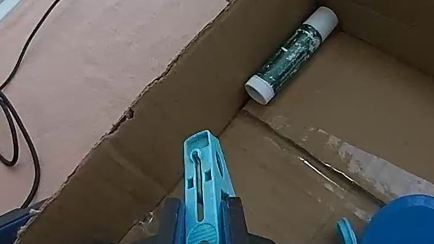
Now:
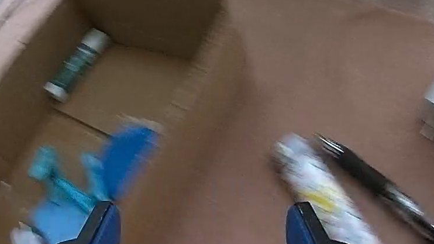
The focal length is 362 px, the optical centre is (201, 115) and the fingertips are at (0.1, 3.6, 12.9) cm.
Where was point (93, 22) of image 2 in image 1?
out of view
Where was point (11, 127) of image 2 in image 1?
[178, 133]
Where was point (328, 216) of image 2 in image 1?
out of view
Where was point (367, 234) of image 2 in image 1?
out of view
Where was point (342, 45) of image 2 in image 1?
out of view
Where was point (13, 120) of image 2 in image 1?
[185, 122]
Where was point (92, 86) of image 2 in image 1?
[312, 92]
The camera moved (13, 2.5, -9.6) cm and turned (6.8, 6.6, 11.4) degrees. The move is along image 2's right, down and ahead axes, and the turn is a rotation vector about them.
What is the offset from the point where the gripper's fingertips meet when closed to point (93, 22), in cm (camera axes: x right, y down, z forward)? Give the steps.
Match in image 1: out of view, so can't triangulate
Depth by eye ≈ 30.6 cm
Right of the camera ≈ -9.7 cm
Down from the camera ≈ -8.4 cm
Offset = (right, down, depth) − fingertips = (-9.7, -8.4, 30.6) − (0.1, 3.6, 12.9) = (-9.8, -12.0, 17.7) cm
Is that point where the fingertips would close? no
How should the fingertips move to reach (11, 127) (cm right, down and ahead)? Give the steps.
Match in image 1: (178, 133)
Lens distortion: too large to triangulate
Depth by eye ≈ 27.2 cm
Right of the camera ≈ -15.9 cm
Down from the camera ≈ 1.0 cm
Offset = (right, down, depth) − fingertips = (-15.9, 1.0, 27.2) − (0.1, 3.6, 12.9) = (-16.0, -2.6, 14.3) cm
Is that point where the fingertips would close? no
